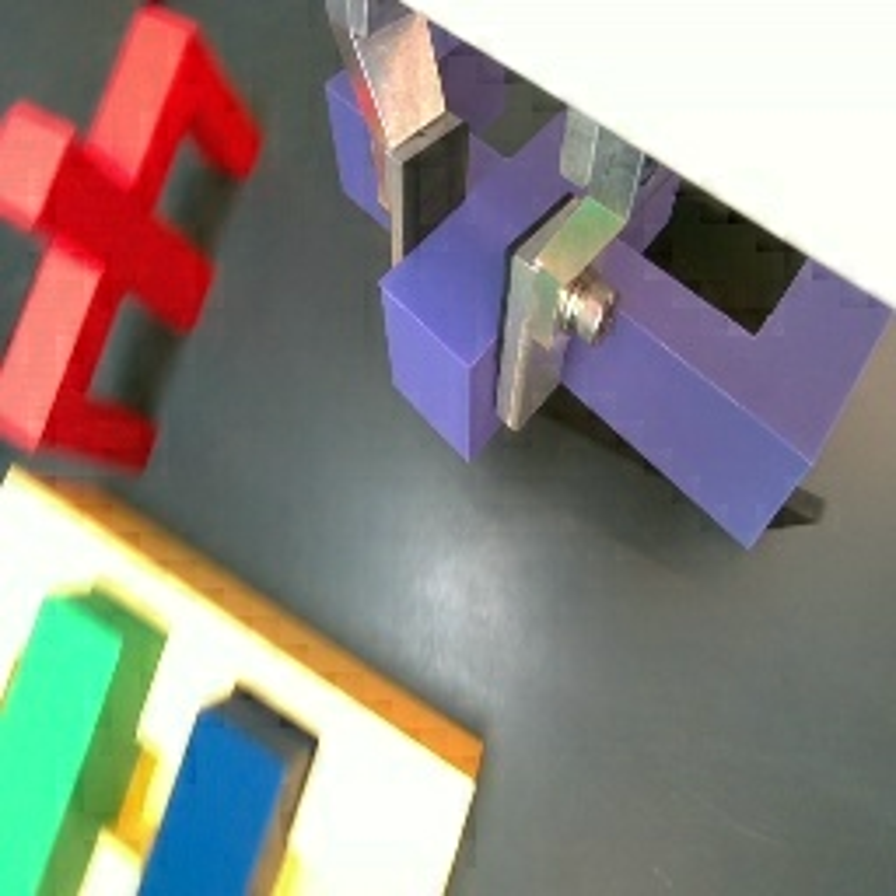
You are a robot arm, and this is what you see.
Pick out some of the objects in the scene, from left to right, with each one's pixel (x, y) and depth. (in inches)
green block: [71, 708]; 7.9 in
red block: [92, 201]; 8.8 in
blue block: [243, 775]; 7.4 in

